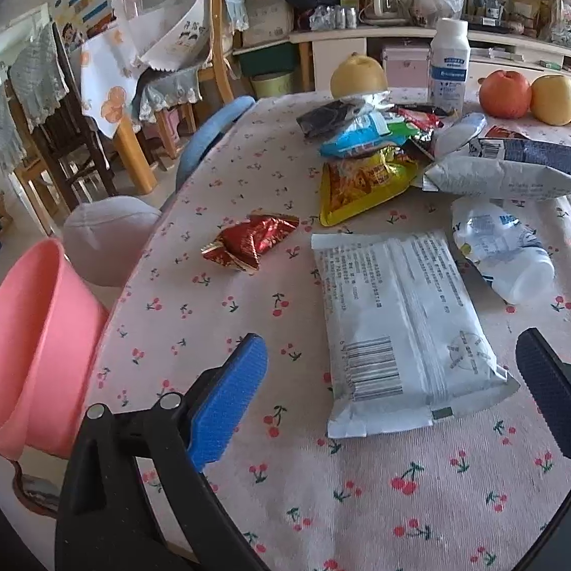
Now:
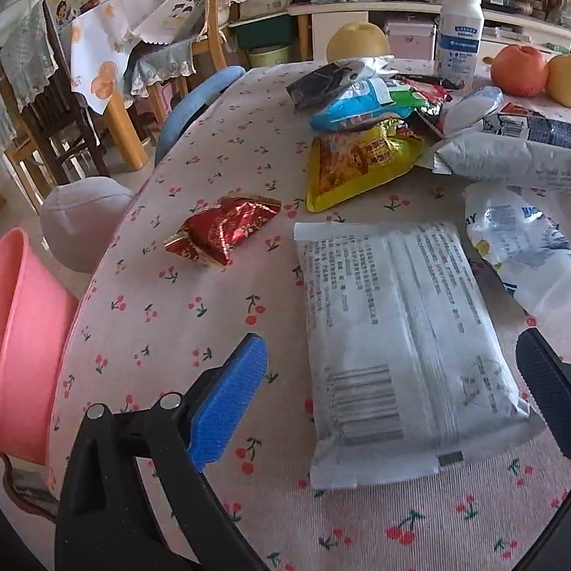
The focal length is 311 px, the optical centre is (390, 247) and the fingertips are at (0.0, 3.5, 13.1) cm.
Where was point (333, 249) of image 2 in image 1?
[345, 254]
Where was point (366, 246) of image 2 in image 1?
[370, 250]
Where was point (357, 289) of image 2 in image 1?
[364, 282]
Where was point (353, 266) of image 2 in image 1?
[361, 266]
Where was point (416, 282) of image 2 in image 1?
[411, 276]
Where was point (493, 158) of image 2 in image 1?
[472, 177]
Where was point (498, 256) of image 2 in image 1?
[478, 255]
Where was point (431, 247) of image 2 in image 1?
[423, 250]
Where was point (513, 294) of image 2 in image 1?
[491, 284]
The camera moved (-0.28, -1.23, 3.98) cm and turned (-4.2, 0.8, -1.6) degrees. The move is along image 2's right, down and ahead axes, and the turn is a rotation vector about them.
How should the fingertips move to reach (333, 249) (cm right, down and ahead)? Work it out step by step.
In image 1: (345, 254)
Lens distortion: small
Without the rotation = (345, 254) rotated by (4.2, -0.8, 1.6) degrees = (341, 230)
Disparity in y = 230 - 249 = -19 px
Pixels from centre = 230 - 247 = -17 px
Depth = (focal length * move down - pixels from centre * move ahead) / disparity = (311 * (-1.23) - (-17) * 3.98) / (-19) = (-382.53 - (-67.66)) / (-19) = -314.87 / (-19) = 16.6 cm
Right of the camera = (x - centre x) * depth / focal length = (333 - 390) * 16.6 / 311 = -3.0 cm
Down from the camera = (y - centre y) * depth / focal length = (249 - 247) * 16.6 / 311 = 0.1 cm
From the fingertips = (right, down, depth) - fingertips = (-3.0, 0.1, 16.6) - (0.0, 3.5, 13.1) = (-3.0, -3.4, 3.5) cm
If I closed now, would that point be between the fingertips? no
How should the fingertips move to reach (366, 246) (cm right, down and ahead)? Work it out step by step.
In image 1: (370, 250)
Lens distortion: small
Without the rotation = (370, 250) rotated by (4.2, -0.8, 1.6) degrees = (366, 227)
Disparity in y = 227 - 246 = -19 px
Pixels from centre = 227 - 247 = -20 px
Depth = (focal length * move down - pixels from centre * move ahead) / disparity = (311 * (-1.23) - (-20) * 3.98) / (-19) = (-382.53 - (-79.6)) / (-19) = -302.93 / (-19) = 15.9 cm
Right of the camera = (x - centre x) * depth / focal length = (366 - 390) * 15.9 / 311 = -1.2 cm
Down from the camera = (y - centre y) * depth / focal length = (246 - 247) * 15.9 / 311 = -0.1 cm
From the fingertips = (right, down, depth) - fingertips = (-1.2, -0.1, 15.9) - (0.0, 3.5, 13.1) = (-1.2, -3.6, 2.8) cm
If I closed now, would that point be between the fingertips? no
